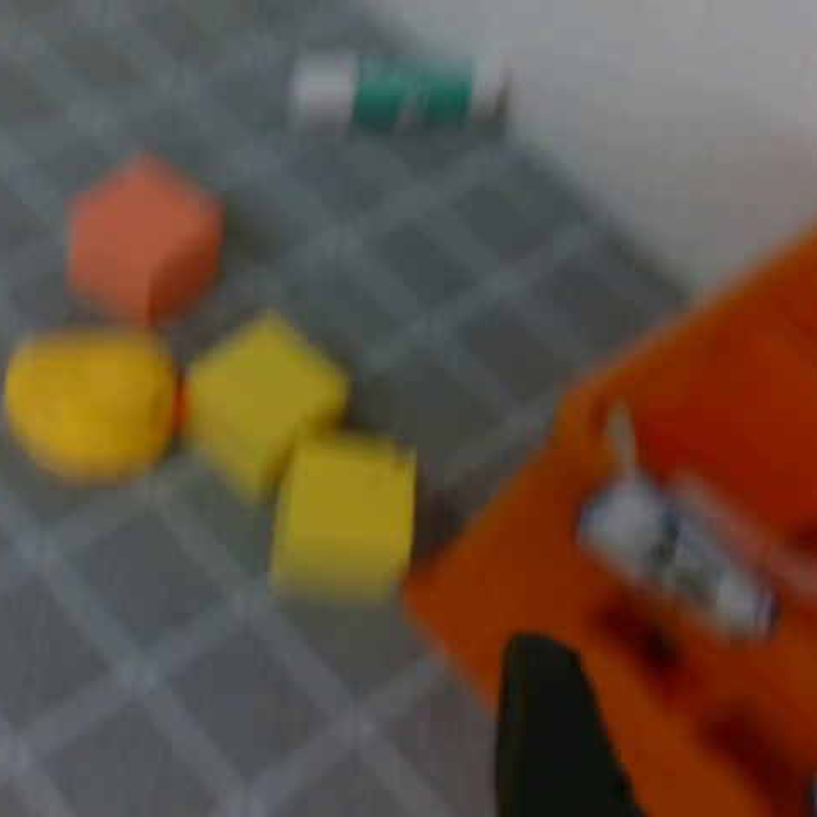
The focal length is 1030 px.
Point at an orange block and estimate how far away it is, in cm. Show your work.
Location: (143, 228)
Edges: (72, 234), (219, 243)
Size in the image = √((219 − 72)² + (243 − 234)²) = 147 px
True size ≈ 4.7 cm
Distance = focal length × true size / size in the image = 1030 × 4.7 / 147 = 32.9 cm
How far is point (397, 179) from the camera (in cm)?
38.2
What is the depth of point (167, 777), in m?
0.271
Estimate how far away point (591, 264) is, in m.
0.379
